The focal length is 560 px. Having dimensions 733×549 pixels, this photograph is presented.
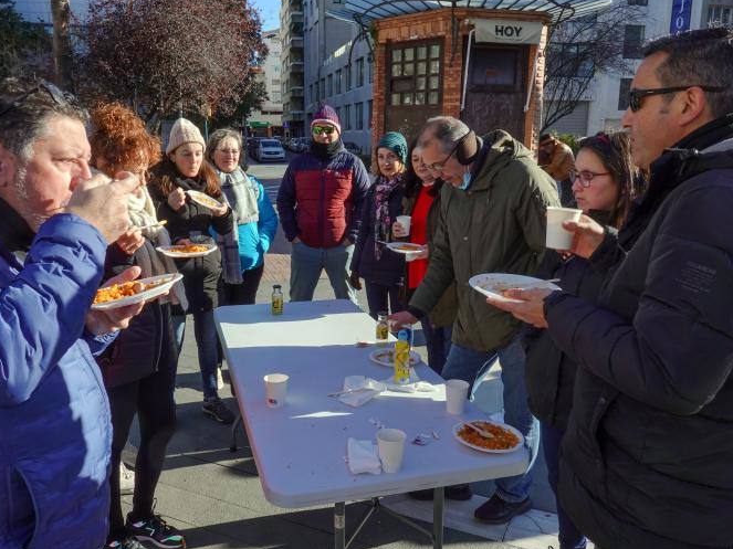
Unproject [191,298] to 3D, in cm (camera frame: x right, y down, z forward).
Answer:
(-123, 17, 391)

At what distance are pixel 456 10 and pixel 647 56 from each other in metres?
10.0

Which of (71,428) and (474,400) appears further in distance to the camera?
(474,400)

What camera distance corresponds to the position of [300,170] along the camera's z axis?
5084mm

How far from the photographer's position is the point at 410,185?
4.39 meters

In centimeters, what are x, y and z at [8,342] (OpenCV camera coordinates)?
(-70, 13, 108)

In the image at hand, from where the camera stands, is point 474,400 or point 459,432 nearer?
point 459,432

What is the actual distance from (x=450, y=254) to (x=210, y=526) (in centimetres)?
198

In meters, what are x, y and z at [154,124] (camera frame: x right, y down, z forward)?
(-5.87, -4.17, 15.23)

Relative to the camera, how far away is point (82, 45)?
18.2m

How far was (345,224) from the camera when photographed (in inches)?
200

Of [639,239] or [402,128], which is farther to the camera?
[402,128]

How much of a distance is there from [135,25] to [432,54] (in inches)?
309

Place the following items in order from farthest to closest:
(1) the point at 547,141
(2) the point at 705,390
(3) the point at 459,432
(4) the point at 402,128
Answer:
1. (4) the point at 402,128
2. (1) the point at 547,141
3. (3) the point at 459,432
4. (2) the point at 705,390

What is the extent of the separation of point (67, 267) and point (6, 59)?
28776mm

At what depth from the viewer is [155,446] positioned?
265 centimetres

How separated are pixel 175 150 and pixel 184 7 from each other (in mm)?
11830

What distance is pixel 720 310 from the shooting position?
3.78ft

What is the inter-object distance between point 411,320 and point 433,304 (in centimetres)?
20

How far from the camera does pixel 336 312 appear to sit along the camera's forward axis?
12.0 feet

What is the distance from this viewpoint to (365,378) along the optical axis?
249 centimetres

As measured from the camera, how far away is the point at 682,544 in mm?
1390

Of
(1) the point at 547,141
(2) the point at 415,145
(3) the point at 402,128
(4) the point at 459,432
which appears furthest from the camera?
(3) the point at 402,128
